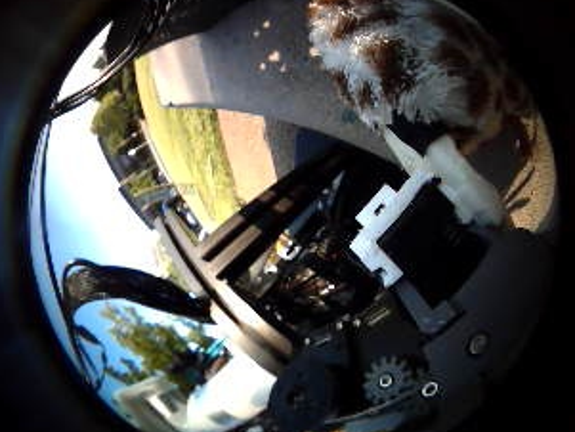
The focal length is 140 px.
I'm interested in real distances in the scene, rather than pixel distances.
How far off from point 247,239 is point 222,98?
0.688 feet

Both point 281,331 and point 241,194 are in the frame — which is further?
point 241,194

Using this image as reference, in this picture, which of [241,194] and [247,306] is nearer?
[247,306]

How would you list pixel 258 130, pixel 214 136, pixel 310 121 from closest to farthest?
pixel 310 121
pixel 258 130
pixel 214 136

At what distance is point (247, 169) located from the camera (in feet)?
4.384

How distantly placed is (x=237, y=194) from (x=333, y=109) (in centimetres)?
197.3

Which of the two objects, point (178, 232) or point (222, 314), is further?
point (178, 232)

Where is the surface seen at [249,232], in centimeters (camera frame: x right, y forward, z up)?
(-4.3, 15.9, -1.8)

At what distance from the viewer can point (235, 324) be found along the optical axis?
0.450ft

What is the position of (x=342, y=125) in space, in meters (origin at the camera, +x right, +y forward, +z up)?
(0.047, 0.107, 0.078)

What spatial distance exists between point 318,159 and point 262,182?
1.125 metres

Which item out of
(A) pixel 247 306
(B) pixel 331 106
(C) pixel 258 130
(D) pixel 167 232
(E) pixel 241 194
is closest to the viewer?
(B) pixel 331 106

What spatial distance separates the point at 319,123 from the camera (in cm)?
11.9

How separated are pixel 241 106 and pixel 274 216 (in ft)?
0.510

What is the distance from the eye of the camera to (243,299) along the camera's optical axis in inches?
6.26

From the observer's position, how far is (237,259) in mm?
145

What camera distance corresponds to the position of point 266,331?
5.23 inches

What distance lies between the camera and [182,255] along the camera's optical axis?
0.185m

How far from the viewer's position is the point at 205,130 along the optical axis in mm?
1342

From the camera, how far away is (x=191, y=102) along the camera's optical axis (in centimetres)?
22.5

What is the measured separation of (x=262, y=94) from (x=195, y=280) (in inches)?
9.34

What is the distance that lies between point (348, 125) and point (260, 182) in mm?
1282

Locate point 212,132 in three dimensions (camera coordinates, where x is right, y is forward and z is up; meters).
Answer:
(-0.763, 1.254, 0.836)
